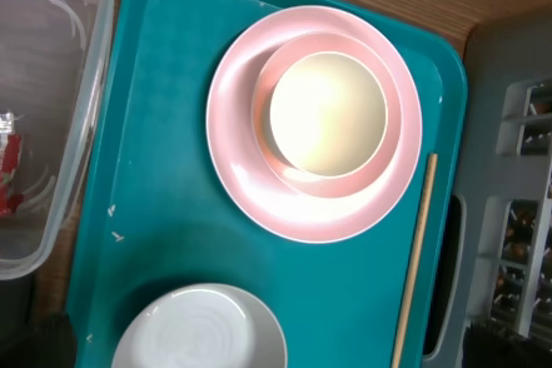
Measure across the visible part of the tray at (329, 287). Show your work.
Real span ≈ 30.4 cm
Edge pixels: (88, 178), (439, 240)
Apparent span = √((439 - 88)² + (240 - 178)²) = 356 px
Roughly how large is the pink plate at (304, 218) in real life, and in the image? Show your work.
Real span ≈ 18.7 cm
Edge pixels: (314, 6), (314, 242)
Apparent span = 242 - 6 = 236 px
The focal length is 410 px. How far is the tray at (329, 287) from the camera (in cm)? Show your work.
Distance from the camera = focal length · real span / apparent span = 410 · 30.4 / 356 = 35.0 cm
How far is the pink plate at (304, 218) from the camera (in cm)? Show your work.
Distance from the camera = focal length · real span / apparent span = 410 · 18.7 / 236 = 32.5 cm
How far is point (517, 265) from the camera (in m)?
0.312
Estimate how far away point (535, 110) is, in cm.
32.0
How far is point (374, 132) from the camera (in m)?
0.257
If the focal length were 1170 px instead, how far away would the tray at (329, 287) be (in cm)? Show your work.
Distance from the camera = focal length · real span / apparent span = 1170 · 30.4 / 356 = 99.9 cm
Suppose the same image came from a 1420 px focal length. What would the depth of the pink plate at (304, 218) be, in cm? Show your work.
Distance from the camera = focal length · real span / apparent span = 1420 · 18.7 / 236 = 112.5 cm
